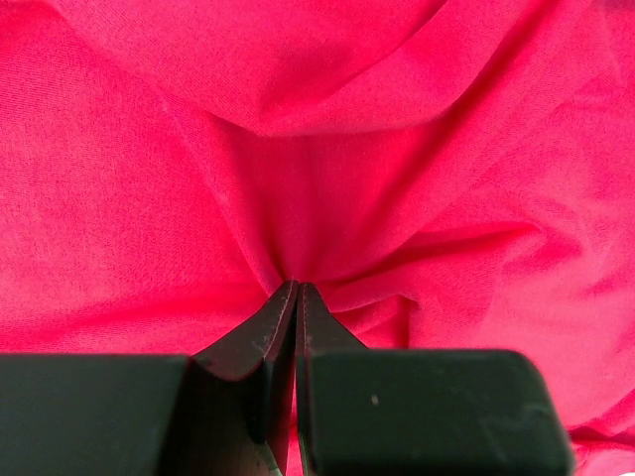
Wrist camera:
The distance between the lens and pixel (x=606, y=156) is 6.4 inches.
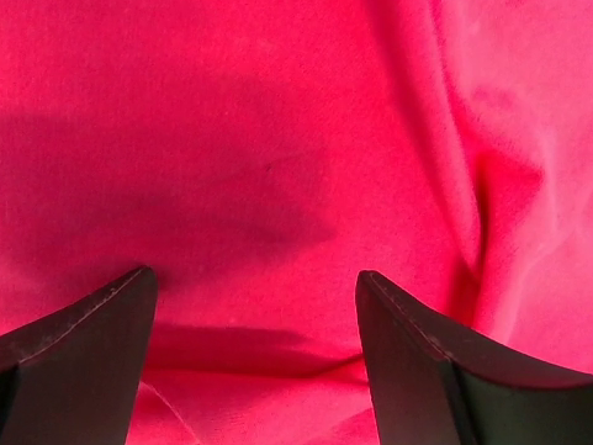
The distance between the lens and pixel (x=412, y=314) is 4.1 inches.
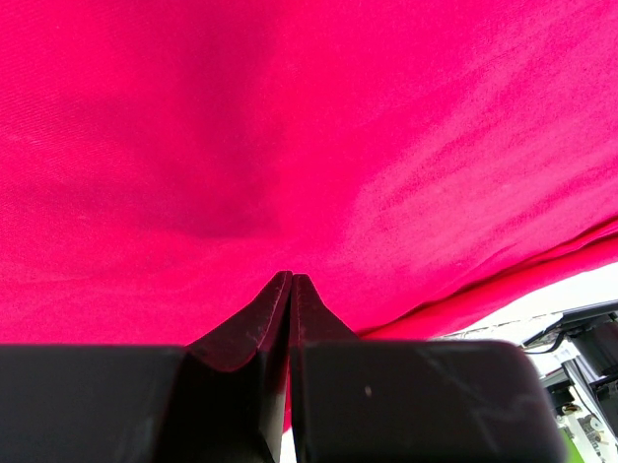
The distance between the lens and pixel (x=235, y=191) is 5.5 inches.
